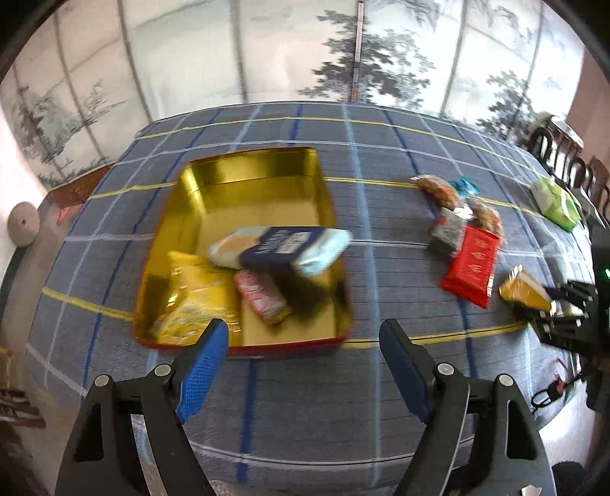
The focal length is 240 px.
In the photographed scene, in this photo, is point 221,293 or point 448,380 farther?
point 221,293

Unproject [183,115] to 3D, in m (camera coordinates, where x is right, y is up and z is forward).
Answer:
(-0.328, 0.392, 0.491)

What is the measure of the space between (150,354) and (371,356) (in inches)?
8.15

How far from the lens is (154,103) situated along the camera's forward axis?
2.469ft

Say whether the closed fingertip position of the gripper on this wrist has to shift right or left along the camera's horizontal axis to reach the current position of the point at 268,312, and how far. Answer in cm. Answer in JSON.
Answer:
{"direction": "left", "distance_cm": 2.6}

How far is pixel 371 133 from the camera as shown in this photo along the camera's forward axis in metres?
0.39

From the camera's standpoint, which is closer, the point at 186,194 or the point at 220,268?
the point at 220,268

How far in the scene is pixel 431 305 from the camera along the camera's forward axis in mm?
206

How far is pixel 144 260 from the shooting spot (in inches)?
9.34

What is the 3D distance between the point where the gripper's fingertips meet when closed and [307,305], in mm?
79

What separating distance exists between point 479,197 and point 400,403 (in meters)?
0.32

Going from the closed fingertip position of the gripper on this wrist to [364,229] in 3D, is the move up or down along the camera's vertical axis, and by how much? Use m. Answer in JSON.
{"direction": "up", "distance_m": 0.069}

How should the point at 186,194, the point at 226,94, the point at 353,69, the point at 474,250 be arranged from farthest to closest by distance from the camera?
1. the point at 226,94
2. the point at 353,69
3. the point at 186,194
4. the point at 474,250

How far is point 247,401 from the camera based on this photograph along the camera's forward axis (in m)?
0.16

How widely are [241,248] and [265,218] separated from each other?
0.280ft

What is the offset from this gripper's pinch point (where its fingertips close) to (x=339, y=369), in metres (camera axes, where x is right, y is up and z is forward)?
(0.029, -0.057, 0.048)

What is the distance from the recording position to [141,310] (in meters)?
0.16

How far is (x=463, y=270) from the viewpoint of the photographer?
0.682 feet

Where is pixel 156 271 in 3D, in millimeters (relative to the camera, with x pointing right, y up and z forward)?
(-140, -11, 191)

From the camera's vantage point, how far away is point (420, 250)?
0.24 metres

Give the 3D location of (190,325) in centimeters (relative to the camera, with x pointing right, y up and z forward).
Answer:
(-9.1, -5.3, 16.9)

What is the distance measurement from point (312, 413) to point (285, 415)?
0.070 ft

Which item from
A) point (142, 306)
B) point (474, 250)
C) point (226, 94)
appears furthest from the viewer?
point (226, 94)

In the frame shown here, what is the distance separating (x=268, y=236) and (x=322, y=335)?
0.10 metres

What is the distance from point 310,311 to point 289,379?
0.06m

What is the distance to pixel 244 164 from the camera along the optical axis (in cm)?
28.0

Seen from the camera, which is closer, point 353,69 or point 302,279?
point 302,279
